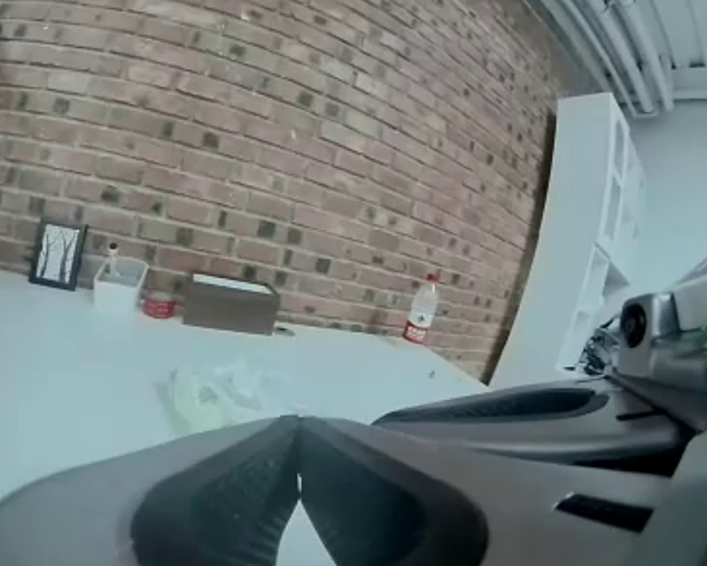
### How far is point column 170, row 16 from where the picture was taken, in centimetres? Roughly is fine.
Looks like 44 cm.

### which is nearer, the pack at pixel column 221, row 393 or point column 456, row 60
Looks like the pack at pixel column 221, row 393.

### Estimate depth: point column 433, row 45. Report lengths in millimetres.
I'd say 814 mm.

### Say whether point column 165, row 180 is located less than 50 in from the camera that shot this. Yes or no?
yes

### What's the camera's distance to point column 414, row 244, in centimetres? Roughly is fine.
About 94 cm.

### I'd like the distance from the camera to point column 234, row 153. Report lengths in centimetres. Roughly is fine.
61 cm or so.

